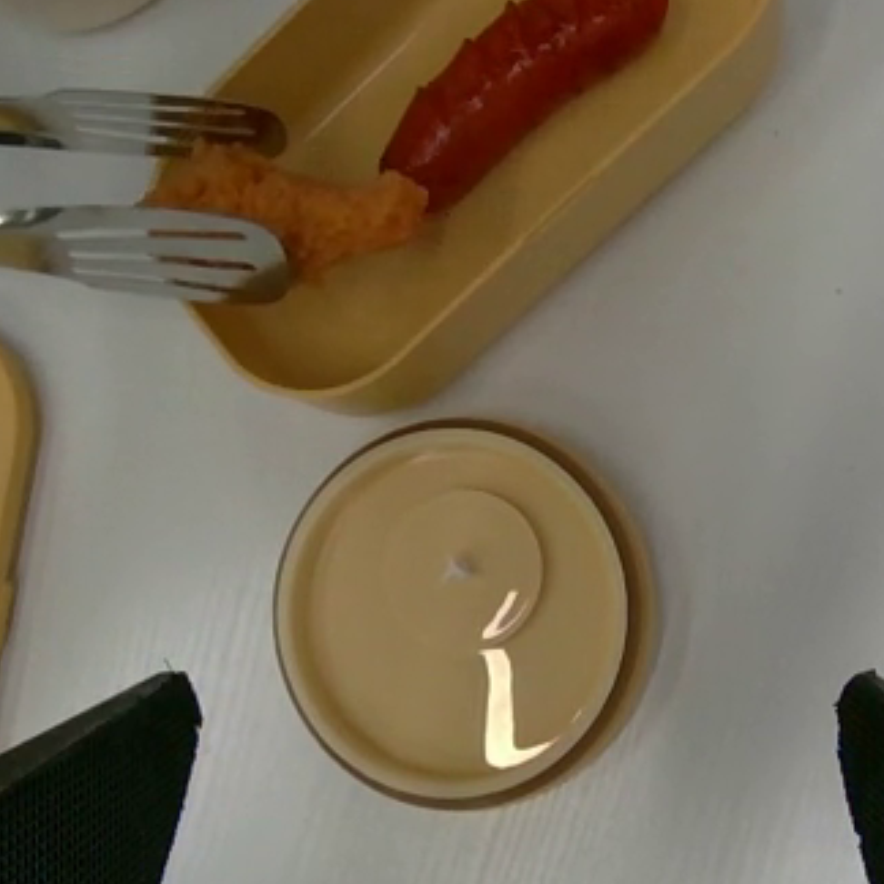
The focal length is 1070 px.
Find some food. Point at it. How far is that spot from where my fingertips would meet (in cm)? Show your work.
Where the fingertips would meet: pixel (510, 694), depth ≈ 14.9 cm
Food: pixel (328, 225), depth ≈ 28.2 cm
Ahead = object depth - fingertip depth = 28.2 - 14.9 = 13.3 cm
Right of the fingertips ≈ -5.1 cm
Down from the fingertips ≈ -10.6 cm
Straight-line distance = sqrt(ahead^2 + right^2 + down^2) = sqrt(13.3^2 + (-5.1)^2 + (-10.6)^2) = 17.8 cm
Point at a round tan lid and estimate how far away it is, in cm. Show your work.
Location: (462, 582)
Opposite edges: (462, 424), (462, 806)
Span in pixels = 806 - 424 = 382 px
Real span ≈ 10.7 cm
Depth = focal length * real span / span in pixels = 1070 * 10.7 / 382 = 30.0 cm
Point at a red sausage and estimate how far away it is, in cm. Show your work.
Location: (566, 36)
Opposite edges: (484, 30), (552, 113)
Span in pixels = sqrt((552 - 484)^2 + (113 - 30)^2) = 107 px
Real span ≈ 2.9 cm
Depth = focal length * real span / span in pixels = 1070 * 2.9 / 107 = 29.0 cm
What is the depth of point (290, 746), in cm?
32.5
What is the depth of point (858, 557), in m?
0.288
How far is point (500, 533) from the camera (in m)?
0.302
